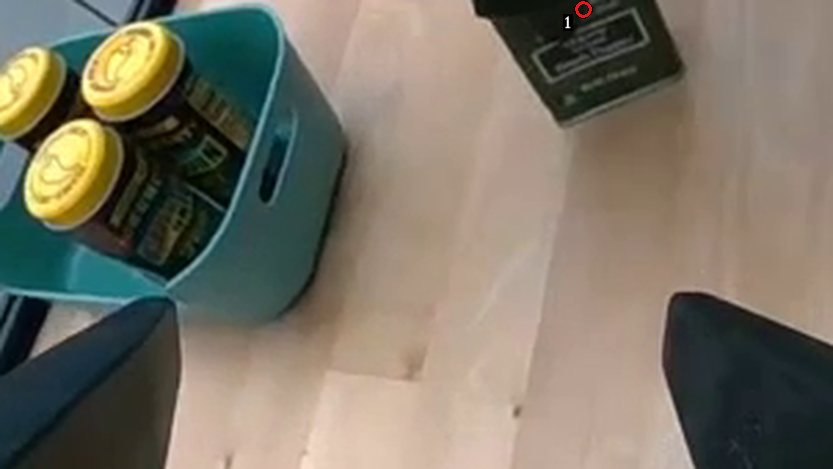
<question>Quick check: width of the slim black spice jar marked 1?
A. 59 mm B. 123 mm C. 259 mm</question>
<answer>A</answer>
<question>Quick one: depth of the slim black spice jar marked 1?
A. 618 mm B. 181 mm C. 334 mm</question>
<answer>C</answer>
